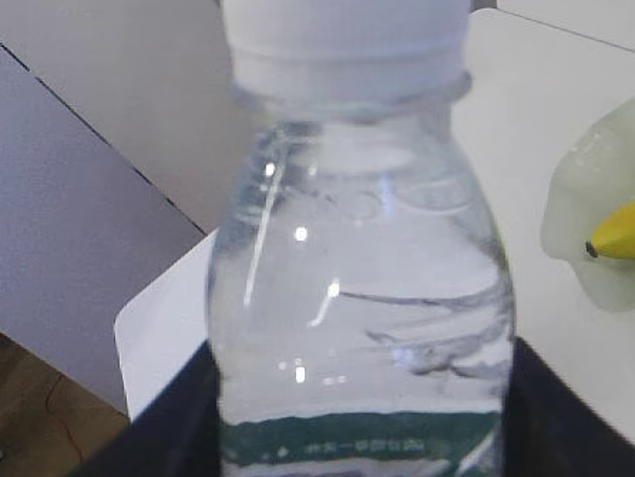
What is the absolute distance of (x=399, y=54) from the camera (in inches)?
3.20

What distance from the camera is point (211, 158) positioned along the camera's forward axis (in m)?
1.462

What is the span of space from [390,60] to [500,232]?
53.8 centimetres

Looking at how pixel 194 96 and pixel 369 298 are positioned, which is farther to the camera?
pixel 194 96

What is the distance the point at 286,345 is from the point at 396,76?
0.036 m

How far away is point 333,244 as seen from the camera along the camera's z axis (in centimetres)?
8.8

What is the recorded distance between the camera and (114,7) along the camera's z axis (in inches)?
49.19

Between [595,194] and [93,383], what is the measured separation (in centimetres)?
143.9

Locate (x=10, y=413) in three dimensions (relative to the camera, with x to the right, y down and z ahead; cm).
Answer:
(-114.7, 65.4, 276.7)

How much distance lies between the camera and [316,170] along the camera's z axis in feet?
0.291

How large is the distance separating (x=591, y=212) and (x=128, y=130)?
42.69 inches

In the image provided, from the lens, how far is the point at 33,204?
145.3 cm

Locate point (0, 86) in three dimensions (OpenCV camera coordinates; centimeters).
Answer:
(-58.3, -28.3, 133.4)

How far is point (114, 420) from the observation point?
7.589ft

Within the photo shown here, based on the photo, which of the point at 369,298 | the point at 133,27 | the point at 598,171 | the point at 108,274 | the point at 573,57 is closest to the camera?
the point at 369,298

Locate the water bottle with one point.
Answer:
(356, 279)

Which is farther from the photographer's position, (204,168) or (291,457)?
(204,168)

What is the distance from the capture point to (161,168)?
1.476 metres
